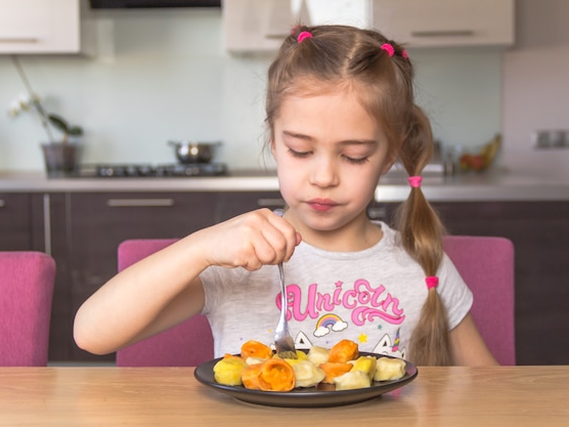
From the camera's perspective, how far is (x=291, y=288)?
1.37 metres

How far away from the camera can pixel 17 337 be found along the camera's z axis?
1.25 meters

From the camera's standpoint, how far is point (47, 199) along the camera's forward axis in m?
3.18

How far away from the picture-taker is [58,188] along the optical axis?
3170mm

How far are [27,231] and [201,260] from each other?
227cm

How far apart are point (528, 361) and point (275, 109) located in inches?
75.8

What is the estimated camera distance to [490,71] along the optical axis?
3612 mm

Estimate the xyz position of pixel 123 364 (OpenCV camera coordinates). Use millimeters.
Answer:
(-255, 238, 1417)

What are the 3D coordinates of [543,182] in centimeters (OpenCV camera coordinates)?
(87, -10, 300)

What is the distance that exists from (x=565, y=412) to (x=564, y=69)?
2.98 meters

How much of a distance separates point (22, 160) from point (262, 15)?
1212 mm

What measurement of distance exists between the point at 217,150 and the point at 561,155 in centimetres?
141

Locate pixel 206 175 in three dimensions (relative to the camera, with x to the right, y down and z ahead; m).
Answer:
(-0.29, -0.14, 3.28)

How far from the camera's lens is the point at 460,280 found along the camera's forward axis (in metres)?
1.42

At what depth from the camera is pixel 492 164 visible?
3.66 m

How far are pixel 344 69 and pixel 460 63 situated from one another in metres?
2.44

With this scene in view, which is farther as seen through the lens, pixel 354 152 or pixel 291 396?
pixel 354 152

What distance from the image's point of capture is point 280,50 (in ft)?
4.57

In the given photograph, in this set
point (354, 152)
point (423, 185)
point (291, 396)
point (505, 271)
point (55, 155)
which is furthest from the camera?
point (55, 155)

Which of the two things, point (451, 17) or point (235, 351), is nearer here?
point (235, 351)

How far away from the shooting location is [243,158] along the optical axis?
3.73 m

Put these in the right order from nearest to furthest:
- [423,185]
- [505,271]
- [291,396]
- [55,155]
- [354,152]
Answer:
[291,396], [354,152], [505,271], [423,185], [55,155]

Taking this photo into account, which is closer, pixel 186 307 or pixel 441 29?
pixel 186 307
